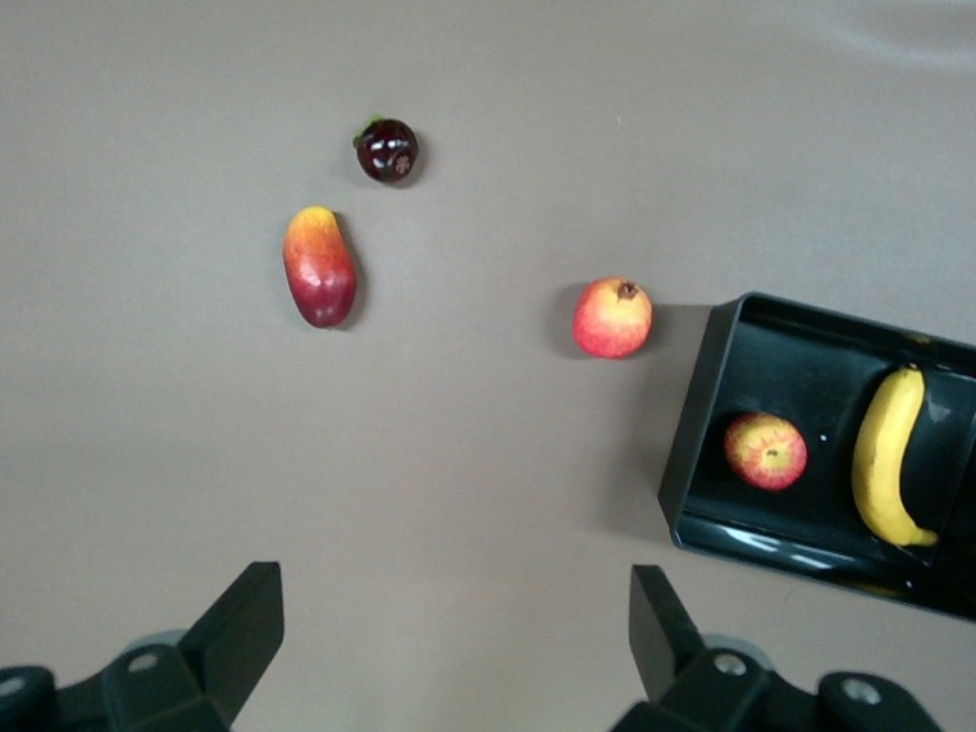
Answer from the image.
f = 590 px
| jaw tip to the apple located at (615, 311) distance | 16.6 in. |
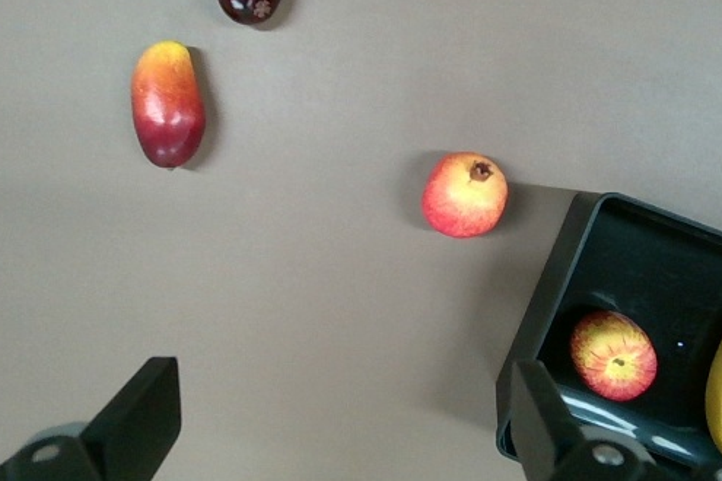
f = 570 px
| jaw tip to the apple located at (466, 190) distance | 13.3 in. |
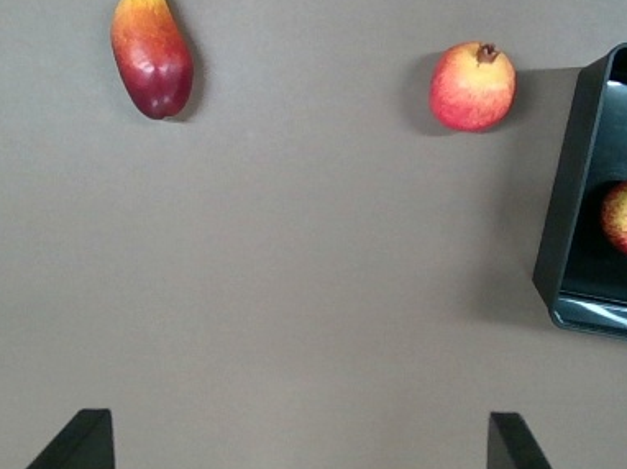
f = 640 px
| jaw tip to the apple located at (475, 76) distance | 17.2 in. |
